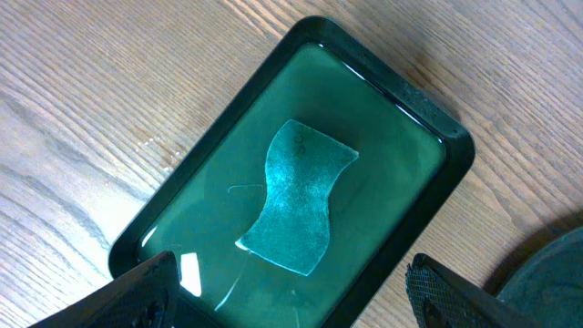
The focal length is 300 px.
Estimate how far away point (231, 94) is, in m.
0.277
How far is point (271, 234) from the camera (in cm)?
24.2
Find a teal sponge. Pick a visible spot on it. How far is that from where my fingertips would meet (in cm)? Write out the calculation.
Where the fingertips would meet: pixel (290, 269), depth ≈ 9.5 cm
Teal sponge: pixel (299, 197), depth ≈ 24.2 cm
Ahead = object depth − fingertip depth = 24.2 − 9.5 = 14.7 cm
Right of the fingertips ≈ 0.6 cm
Down from the fingertips ≈ -0.7 cm
Distance = √(ahead² + right² + down²) = √(14.7² + 0.6² + (-0.7)²) = 14.7 cm
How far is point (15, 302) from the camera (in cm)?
25.9
